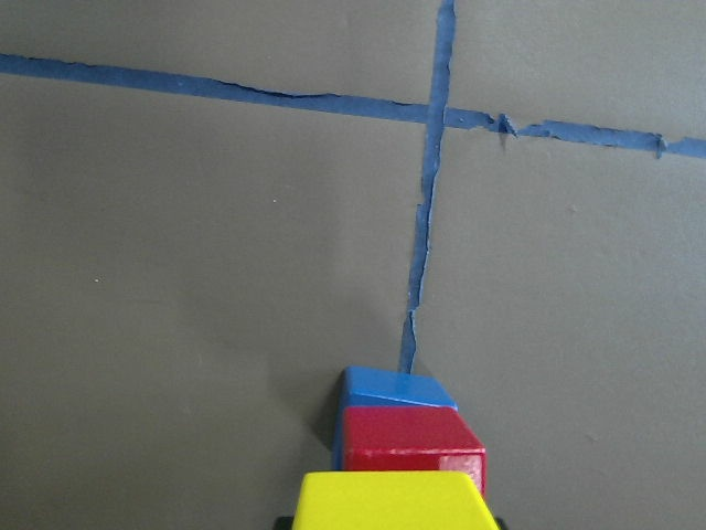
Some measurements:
1. Measure how far pixel (427, 146) and pixel (480, 202) are from each other. Report lengths in mm. Tell me briefly.
That's roughly 42 mm.
2. How far away from the viewer does pixel (588, 285) sit? Report lengths in mm. Tell me briefly.
Estimated at 282 mm.
3. Find the real distance, not the image one, between pixel (588, 285) and pixel (420, 18). Report lengths in mm. Tell me briefly.
Just about 170 mm.
4. What's the camera's distance to pixel (531, 251)? Report lengths in mm. Tell me briefly.
279 mm from the camera.
5. Pixel (427, 146) is how far from the camera? Report lengths in mm. Tell me briefly.
Estimated at 274 mm.
6. Along the viewing direction, how far away is pixel (589, 69)? Report lengths in mm. Tell me briefly.
Its depth is about 277 mm.
7. How far is pixel (87, 197) from where the picture was taken? Report lengths in mm. Tell me briefly.
Close to 267 mm.
8. what depth is pixel (480, 202) at
Report lengths in mm. Tell me briefly.
Depth: 277 mm.
